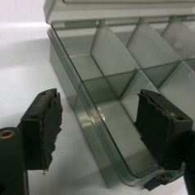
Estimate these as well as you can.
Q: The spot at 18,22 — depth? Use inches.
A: approximately 7.6 inches
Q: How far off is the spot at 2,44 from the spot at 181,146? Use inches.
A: approximately 6.9 inches
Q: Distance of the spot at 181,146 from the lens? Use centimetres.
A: approximately 7.6 centimetres
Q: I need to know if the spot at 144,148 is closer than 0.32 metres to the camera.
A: yes
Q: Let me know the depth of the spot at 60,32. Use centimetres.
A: approximately 15.2 centimetres
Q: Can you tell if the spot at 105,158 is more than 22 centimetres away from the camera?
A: no
